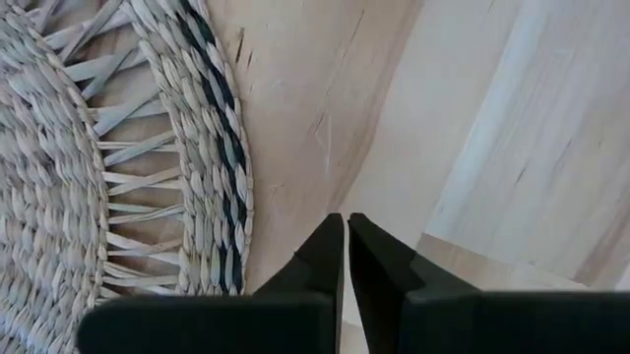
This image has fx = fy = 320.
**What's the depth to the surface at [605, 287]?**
136 millimetres.

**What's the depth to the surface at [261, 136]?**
140 millimetres.

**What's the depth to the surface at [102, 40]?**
139 millimetres.

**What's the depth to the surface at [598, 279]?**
136 millimetres.

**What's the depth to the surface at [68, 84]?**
139 millimetres.

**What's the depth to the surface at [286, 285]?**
60 millimetres.

